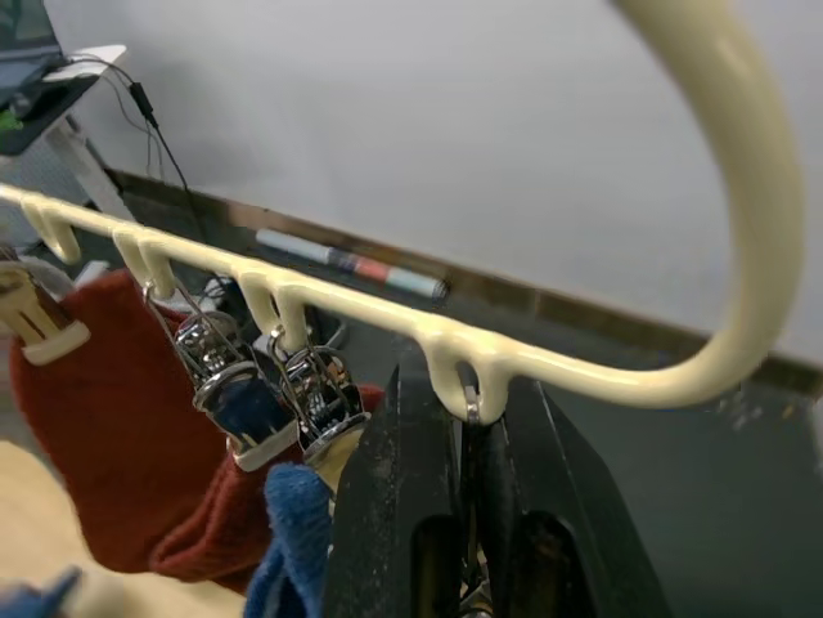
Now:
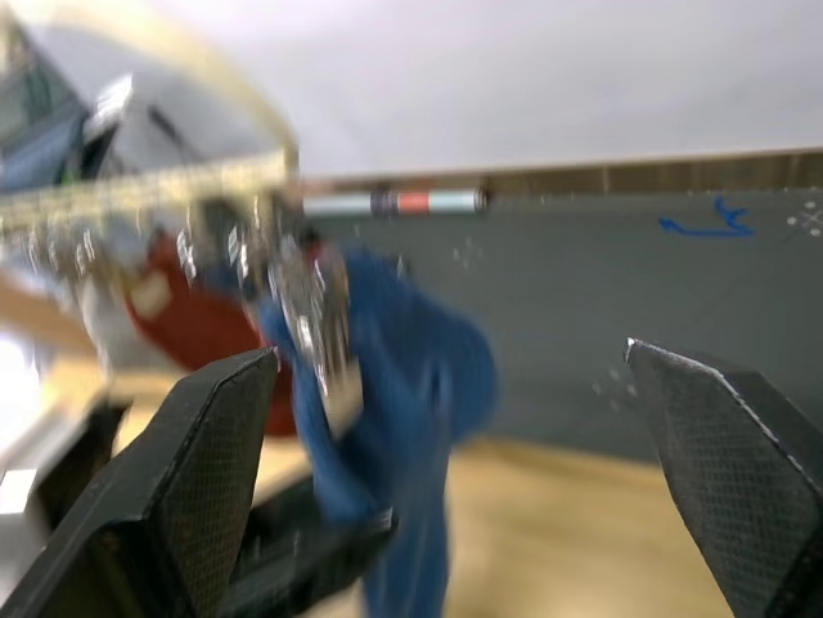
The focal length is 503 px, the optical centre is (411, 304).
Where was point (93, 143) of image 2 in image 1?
[52, 94]
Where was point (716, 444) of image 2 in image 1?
on the gripper
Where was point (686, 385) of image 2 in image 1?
on the gripper
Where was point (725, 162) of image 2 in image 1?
[677, 331]
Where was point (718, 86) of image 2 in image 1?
[691, 262]
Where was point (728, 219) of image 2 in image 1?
hidden
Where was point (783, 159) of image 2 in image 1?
hidden
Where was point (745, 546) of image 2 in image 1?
on the gripper
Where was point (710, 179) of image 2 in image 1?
[659, 341]
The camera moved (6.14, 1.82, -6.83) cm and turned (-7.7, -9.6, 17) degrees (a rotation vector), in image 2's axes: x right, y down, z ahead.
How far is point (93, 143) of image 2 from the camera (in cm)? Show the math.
In image 1: (52, 94)
Lens distortion: small
With the camera's turn undone = (52, 94) rotated by (7.7, 9.6, -17) degrees = (102, 137)
Parallax in x = 102 - 93 = 9 px, too small to triangulate
Estimated depth ~ 102.2 cm
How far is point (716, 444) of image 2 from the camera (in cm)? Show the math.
In image 1: it moves with the camera, so can't triangulate
Estimated depth ~ 7.4 cm
